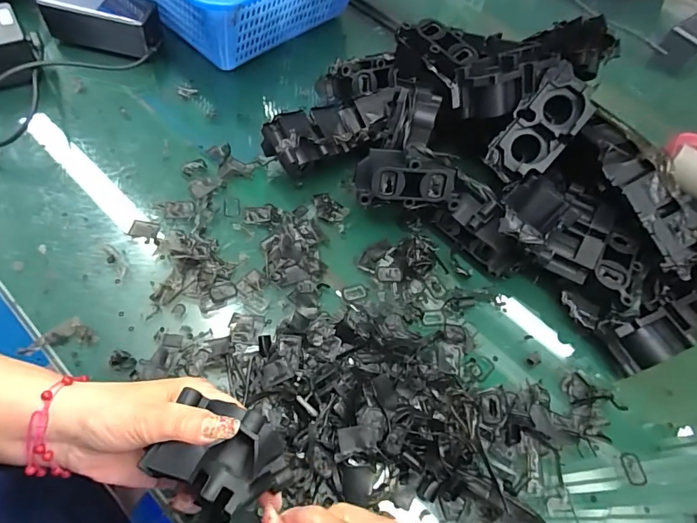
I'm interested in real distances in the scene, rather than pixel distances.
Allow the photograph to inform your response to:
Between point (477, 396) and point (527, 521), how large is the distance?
0.315 feet

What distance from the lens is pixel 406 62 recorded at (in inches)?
20.05

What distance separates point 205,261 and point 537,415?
1.075ft

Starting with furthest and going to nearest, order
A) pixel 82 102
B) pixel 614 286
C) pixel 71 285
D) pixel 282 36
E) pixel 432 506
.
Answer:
1. pixel 282 36
2. pixel 82 102
3. pixel 614 286
4. pixel 71 285
5. pixel 432 506

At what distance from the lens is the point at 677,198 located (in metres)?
0.430

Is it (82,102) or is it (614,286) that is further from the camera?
(82,102)

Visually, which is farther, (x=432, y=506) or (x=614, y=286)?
(x=614, y=286)

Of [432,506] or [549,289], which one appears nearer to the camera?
[432,506]

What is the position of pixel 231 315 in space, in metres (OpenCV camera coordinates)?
(-0.107, 0.049, 0.393)

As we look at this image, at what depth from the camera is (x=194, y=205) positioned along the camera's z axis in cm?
44.5

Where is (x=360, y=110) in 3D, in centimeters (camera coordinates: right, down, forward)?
(1.2, -16.8, 49.3)

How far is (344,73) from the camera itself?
0.510m

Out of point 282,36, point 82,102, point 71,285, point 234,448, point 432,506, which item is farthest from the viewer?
point 282,36

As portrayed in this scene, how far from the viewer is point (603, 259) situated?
0.434 m

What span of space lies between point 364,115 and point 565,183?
23.0cm

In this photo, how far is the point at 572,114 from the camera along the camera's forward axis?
0.439 m

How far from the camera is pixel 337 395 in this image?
1.148 ft

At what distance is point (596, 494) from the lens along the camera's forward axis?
373mm

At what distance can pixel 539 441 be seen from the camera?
38.4cm

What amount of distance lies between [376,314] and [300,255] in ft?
0.306

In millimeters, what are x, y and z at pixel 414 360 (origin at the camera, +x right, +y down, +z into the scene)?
(58, 88, 395)

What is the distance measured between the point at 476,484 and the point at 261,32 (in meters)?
0.532

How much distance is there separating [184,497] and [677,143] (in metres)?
0.662
